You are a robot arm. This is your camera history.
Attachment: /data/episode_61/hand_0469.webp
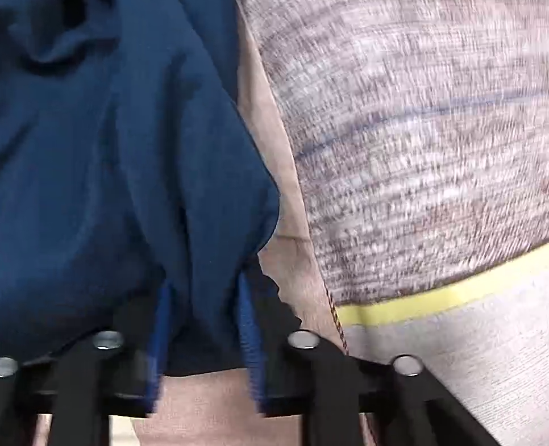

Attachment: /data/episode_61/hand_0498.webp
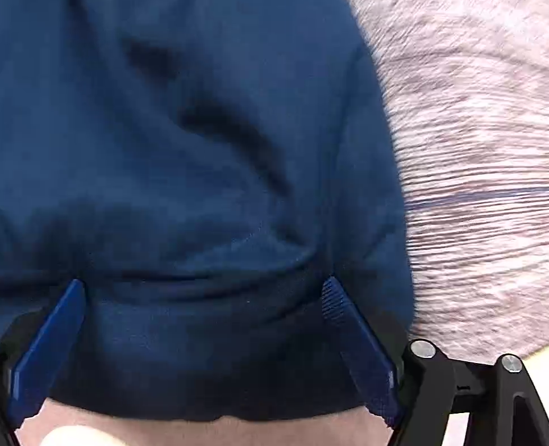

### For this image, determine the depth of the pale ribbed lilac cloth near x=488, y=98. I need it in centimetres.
Relative to the camera, the pale ribbed lilac cloth near x=488, y=98 sits at a depth of 15.3 cm.

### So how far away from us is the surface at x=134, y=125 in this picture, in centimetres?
From the viewpoint of this photo, the surface at x=134, y=125 is 10.7 cm away.

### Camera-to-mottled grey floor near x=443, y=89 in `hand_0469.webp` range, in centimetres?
The photo places the mottled grey floor near x=443, y=89 in `hand_0469.webp` at a depth of 16.5 cm.

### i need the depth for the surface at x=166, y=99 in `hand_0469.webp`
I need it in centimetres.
The surface at x=166, y=99 in `hand_0469.webp` is at a depth of 11.7 cm.

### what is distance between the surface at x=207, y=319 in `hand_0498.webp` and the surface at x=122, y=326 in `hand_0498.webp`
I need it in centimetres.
The direct distance between the surface at x=207, y=319 in `hand_0498.webp` and the surface at x=122, y=326 in `hand_0498.webp` works out to 3.0 cm.

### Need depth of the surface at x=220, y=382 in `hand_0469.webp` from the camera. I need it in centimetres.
The photo places the surface at x=220, y=382 in `hand_0469.webp` at a depth of 18.8 cm.

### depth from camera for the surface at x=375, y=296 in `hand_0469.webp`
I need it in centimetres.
The distance between the camera and the surface at x=375, y=296 in `hand_0469.webp` comes out to 16.9 cm.

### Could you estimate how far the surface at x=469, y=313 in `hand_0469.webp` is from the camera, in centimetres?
In camera coordinates, the surface at x=469, y=313 in `hand_0469.webp` has a depth of 15.0 cm.

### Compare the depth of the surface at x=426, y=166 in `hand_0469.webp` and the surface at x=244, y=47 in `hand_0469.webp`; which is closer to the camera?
Comparing how far the surface at x=426, y=166 in `hand_0469.webp` and the surface at x=244, y=47 in `hand_0469.webp` are from the camera, the nearer is the surface at x=426, y=166 in `hand_0469.webp`.

